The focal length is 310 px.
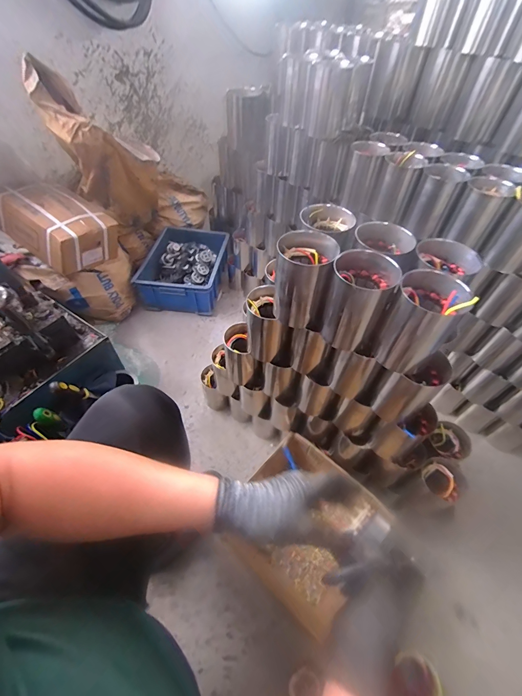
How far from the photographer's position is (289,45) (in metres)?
0.91

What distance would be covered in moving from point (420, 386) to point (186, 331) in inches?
35.00

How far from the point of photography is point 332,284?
452mm

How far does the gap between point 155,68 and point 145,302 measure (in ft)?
3.33

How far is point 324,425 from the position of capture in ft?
2.51

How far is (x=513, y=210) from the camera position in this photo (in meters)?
0.59

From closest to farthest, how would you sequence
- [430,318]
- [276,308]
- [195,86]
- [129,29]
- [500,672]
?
[430,318]
[276,308]
[500,672]
[129,29]
[195,86]

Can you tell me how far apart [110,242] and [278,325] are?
83.1 centimetres

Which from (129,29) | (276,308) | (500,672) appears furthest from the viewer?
(129,29)

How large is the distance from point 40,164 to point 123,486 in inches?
52.57

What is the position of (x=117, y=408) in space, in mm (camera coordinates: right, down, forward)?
(-207, 87, 447)

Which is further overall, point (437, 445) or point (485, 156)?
point (485, 156)

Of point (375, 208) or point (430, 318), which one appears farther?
point (375, 208)

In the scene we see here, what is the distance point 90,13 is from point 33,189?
0.57m

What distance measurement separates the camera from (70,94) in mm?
917

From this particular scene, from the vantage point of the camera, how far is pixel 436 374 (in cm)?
51.9

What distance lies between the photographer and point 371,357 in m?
0.52

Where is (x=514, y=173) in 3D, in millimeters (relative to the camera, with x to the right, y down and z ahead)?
(534, -367, 654)

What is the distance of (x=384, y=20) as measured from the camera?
1646 millimetres

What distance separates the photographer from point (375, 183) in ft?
2.40

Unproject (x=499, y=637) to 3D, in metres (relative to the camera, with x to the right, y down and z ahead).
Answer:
(0.509, 0.617, 0.662)

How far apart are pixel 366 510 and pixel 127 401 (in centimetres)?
36.3

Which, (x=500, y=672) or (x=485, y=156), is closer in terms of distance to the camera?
(x=500, y=672)
